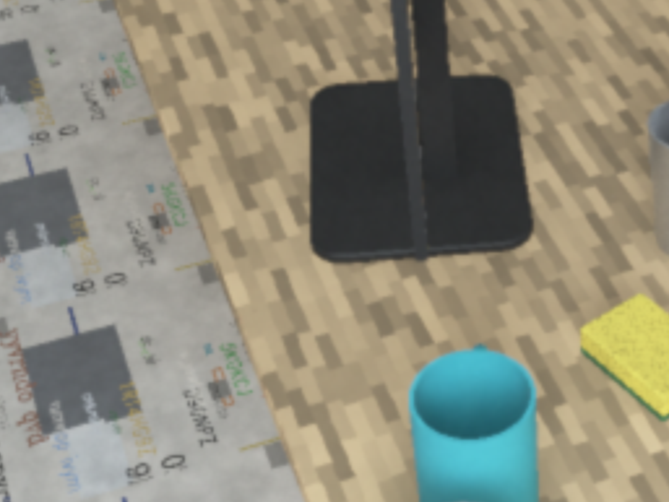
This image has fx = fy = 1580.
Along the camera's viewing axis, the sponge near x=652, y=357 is 107 cm out.
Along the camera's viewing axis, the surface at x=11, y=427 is 227 cm out.
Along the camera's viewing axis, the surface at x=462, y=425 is 101 cm out.
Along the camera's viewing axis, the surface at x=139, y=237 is 254 cm out.
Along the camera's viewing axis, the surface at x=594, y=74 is 136 cm out.
